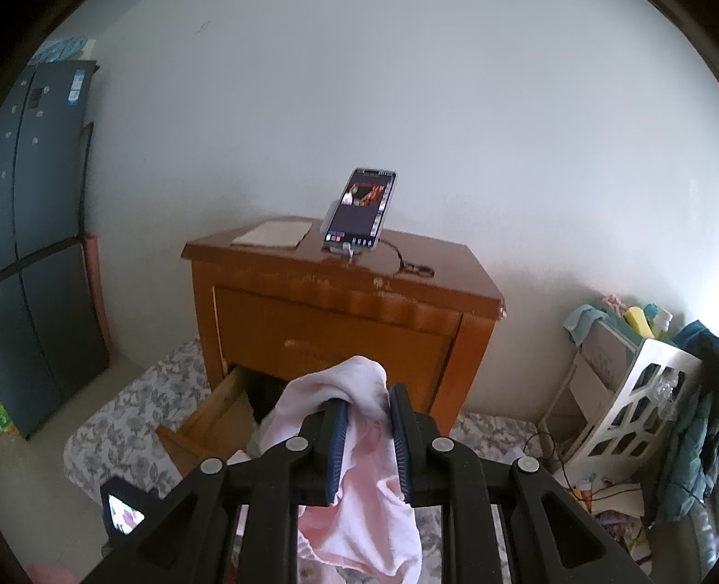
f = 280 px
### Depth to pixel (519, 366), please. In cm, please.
Close to 73 centimetres.

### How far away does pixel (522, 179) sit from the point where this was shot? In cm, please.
Maybe 59 centimetres.

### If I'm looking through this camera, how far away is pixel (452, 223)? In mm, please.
668 millimetres from the camera.

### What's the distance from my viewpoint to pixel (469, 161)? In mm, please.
608 millimetres.

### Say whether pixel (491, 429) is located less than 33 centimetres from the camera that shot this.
No

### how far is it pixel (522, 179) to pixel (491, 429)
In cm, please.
Approximately 71 centimetres.

